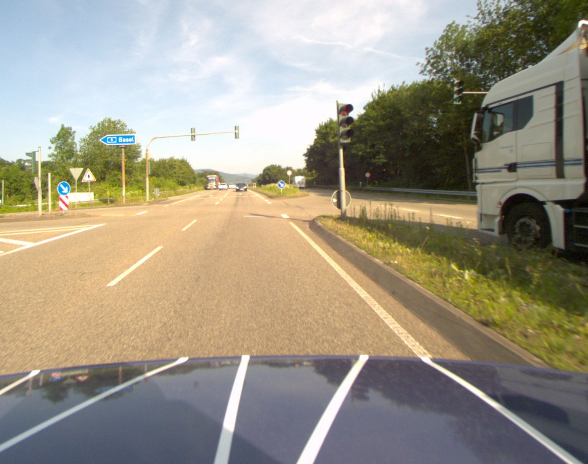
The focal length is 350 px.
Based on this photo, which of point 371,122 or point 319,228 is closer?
point 319,228

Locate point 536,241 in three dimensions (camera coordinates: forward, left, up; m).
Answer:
(6.91, -4.15, -0.10)

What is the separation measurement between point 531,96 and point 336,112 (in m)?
4.82

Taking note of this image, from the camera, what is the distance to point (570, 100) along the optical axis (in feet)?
19.6

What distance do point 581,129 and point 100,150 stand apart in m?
45.8

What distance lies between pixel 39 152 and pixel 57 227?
17.9ft

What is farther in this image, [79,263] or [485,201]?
[485,201]

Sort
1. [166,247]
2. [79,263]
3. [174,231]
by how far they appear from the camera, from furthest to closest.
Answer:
[174,231], [166,247], [79,263]

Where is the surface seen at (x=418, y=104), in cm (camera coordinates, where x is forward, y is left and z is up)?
(3335, -1131, 1207)

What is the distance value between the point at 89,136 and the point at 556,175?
52657mm

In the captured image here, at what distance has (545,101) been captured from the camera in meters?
6.41

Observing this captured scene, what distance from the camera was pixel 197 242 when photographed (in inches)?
371

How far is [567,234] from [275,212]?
12550 mm

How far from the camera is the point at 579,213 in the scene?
6.27 meters

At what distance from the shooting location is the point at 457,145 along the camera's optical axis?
32956 millimetres

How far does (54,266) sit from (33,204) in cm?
2961

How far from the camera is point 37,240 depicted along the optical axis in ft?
33.6

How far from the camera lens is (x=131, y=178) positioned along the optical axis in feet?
143

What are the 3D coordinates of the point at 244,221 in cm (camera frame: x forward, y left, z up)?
(1396, 213, 45)

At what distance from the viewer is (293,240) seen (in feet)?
30.9

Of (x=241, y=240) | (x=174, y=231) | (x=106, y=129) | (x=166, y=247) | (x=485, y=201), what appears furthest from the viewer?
(x=106, y=129)

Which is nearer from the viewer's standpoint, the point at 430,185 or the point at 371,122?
the point at 430,185

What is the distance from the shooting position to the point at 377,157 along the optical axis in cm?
4777
